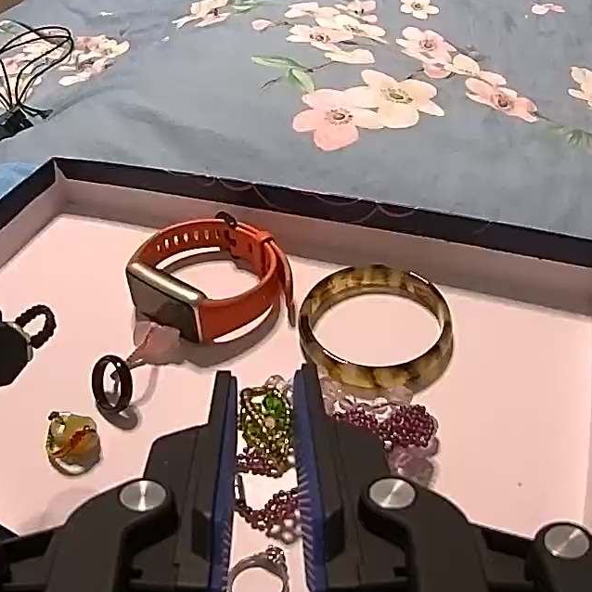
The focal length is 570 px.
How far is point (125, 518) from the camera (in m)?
0.074
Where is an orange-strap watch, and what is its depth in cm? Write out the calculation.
Pixel: (202, 319)
Edge pixels: (132, 298), (287, 260)
Apparent size = sqrt((287 - 132)**2 + (298 - 260)**2) = 160 px
True size ~ 6.8 cm
Depth = focal length * true size / apparent size = 570 * 6.8 / 160 = 24.2 cm
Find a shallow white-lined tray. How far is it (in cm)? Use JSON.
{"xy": [522, 403], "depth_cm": 19.2}
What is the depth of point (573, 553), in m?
0.062
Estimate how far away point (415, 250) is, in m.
0.247
